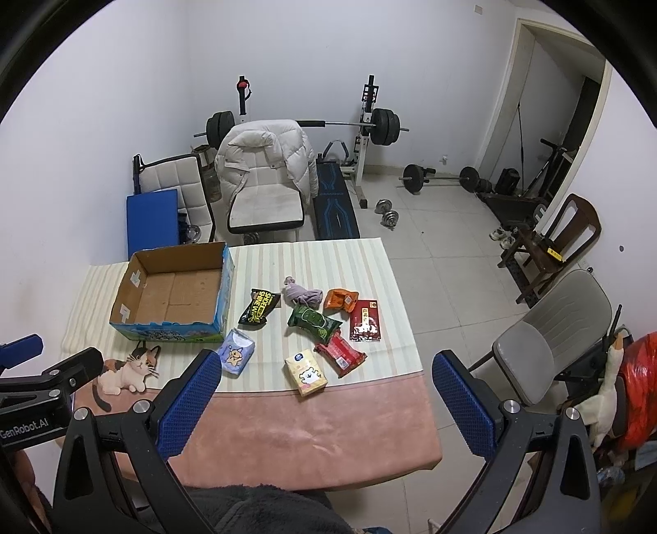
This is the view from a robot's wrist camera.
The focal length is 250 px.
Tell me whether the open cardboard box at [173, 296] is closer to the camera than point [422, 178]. Yes.
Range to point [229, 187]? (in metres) Approximately 1.416m.
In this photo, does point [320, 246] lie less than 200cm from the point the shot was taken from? Yes.
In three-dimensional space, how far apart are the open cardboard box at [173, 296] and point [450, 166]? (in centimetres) Approximately 285.9cm.
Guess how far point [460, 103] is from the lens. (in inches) Approximately 69.5in.
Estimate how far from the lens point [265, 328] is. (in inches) Approximately 24.4in.
